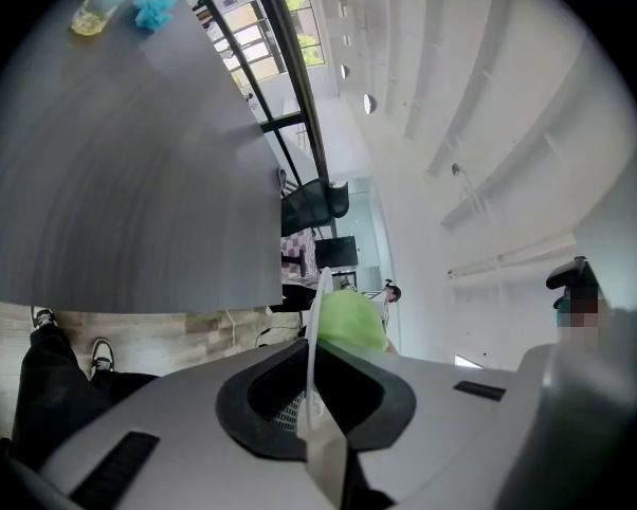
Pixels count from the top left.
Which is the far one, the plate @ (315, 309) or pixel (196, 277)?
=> Pixel (196, 277) lies farther out.
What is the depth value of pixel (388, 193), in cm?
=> 355.0 cm, roughly.
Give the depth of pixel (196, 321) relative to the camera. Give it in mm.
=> 805 mm, roughly.
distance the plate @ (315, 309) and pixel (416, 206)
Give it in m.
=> Estimated: 4.168 m.
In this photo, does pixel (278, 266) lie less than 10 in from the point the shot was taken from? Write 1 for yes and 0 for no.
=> 0
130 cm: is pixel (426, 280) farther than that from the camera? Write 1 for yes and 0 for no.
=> 1
